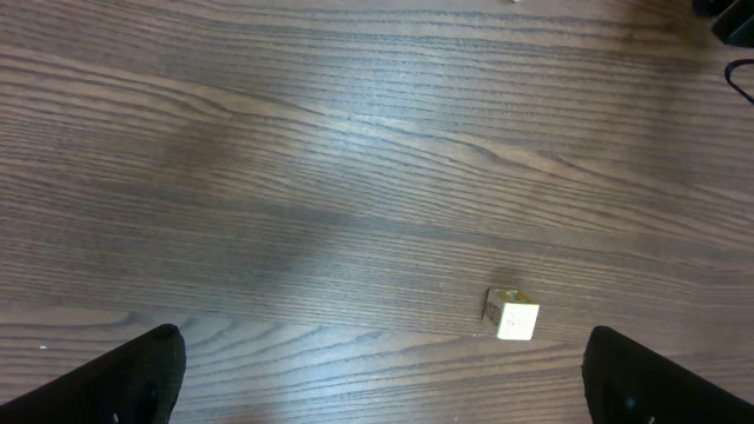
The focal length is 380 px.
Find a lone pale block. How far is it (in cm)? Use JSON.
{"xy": [513, 318], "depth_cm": 29.6}
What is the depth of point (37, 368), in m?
0.261
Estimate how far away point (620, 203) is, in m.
0.328
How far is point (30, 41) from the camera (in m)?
0.221
